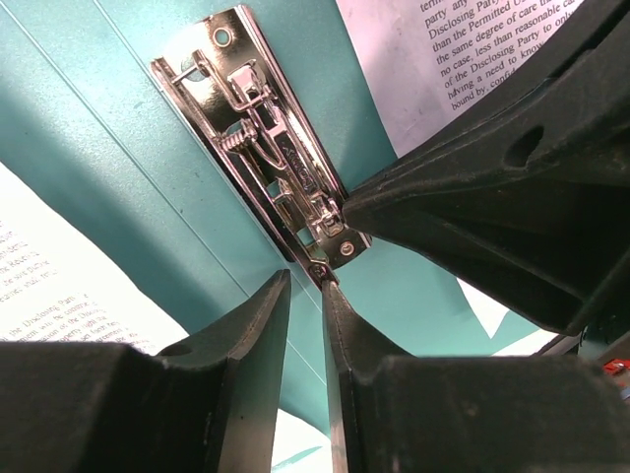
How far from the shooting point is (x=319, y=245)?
153 mm

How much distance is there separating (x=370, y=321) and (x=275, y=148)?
0.10 meters

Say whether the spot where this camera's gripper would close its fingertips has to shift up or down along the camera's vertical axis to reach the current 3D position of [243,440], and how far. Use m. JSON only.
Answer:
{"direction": "down", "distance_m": 0.019}

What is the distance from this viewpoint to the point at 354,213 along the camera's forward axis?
0.444 ft

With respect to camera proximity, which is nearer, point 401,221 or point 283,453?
point 401,221

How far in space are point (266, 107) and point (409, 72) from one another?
0.166 ft

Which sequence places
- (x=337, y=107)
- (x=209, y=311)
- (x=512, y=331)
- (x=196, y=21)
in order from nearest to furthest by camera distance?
(x=196, y=21)
(x=337, y=107)
(x=209, y=311)
(x=512, y=331)

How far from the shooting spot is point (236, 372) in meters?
0.07

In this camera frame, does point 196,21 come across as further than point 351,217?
No

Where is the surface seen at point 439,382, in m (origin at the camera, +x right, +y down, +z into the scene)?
(0.010, 0.012, 0.032)

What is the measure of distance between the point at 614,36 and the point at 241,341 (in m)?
0.09

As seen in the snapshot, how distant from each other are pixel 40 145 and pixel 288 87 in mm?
79

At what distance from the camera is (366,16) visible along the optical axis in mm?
120

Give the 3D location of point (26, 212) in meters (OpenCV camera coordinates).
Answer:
(-0.096, -0.010, 0.125)

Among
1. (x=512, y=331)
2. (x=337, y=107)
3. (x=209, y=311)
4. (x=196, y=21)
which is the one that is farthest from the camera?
(x=512, y=331)

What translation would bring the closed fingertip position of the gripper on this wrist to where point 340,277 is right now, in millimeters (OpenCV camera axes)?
(16, -3, 18)

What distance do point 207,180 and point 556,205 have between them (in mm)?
106

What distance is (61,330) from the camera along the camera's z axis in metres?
0.15

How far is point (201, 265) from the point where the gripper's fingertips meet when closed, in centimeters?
4.0

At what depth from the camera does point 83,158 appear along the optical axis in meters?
0.12

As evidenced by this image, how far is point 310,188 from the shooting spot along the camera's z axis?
0.14 meters

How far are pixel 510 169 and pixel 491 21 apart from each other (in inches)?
3.24

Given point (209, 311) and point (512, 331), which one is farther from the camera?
point (512, 331)

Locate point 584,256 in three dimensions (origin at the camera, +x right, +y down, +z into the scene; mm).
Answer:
(67, 4, 95)

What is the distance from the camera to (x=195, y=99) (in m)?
0.12

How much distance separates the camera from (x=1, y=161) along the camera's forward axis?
0.388 ft

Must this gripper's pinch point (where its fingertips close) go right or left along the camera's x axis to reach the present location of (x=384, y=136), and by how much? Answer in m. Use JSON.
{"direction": "right", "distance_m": 0.031}
